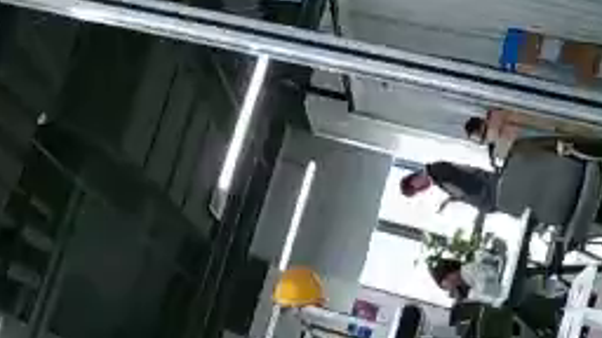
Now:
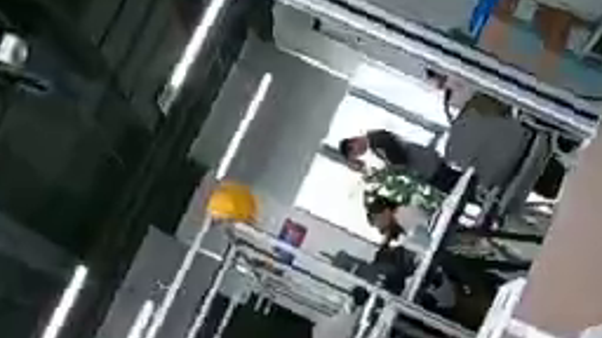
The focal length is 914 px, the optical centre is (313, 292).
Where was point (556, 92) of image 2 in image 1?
[594, 96]
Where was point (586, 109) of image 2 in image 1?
out of view
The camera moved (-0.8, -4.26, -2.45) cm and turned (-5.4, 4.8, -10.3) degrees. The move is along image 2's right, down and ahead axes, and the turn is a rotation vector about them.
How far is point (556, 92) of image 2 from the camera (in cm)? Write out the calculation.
Match in image 1: (594, 96)
Lens distortion: small
Corrected for the turn = (594, 96) rotated by (5.4, -4.8, 10.3) degrees = (556, 57)
Shift in y = 57 - 92 = -35 px
Pixels from centre = 57 - 292 = -235 px
Depth = (focal length * move down - pixels from centre * move ahead) / shift = (914 * (-4.26) - (-235) * (-2.45)) / (-35) = (-3893.64 - 575.75) / (-35) = -4469.39 / (-35) = 127.7 cm
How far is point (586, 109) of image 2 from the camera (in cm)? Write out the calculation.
Match in image 1: out of view, so can't triangulate
Estimated depth: about 128.1 cm
